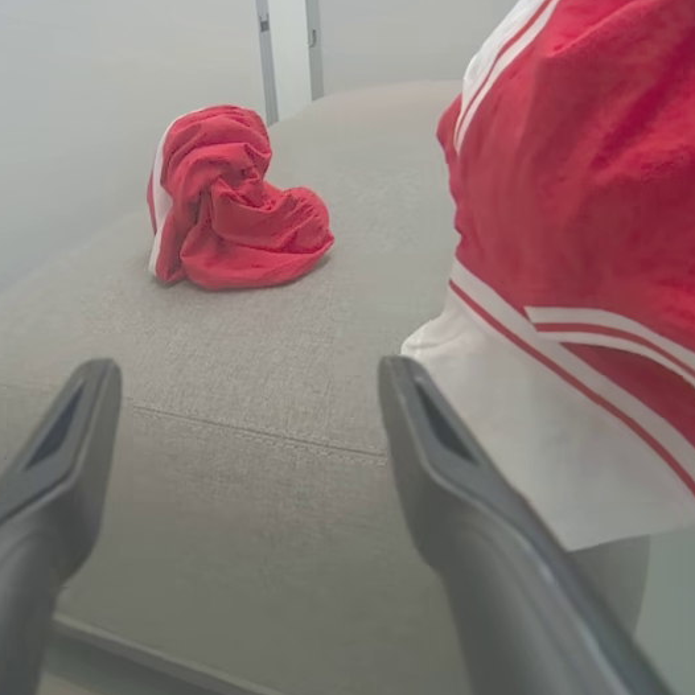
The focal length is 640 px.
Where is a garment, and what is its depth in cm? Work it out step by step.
Pixel: (239, 226)
Edges: (237, 107), (241, 286)
Apparent span = sqrt((241 - 237)^2 + (286 - 107)^2) = 179 px
Physical span: about 12.6 cm
Depth = focal length * physical span / apparent span = 640 * 12.6 / 179 = 45.1 cm
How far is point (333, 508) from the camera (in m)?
0.341
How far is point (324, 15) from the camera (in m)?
1.307
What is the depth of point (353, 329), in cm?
40.2
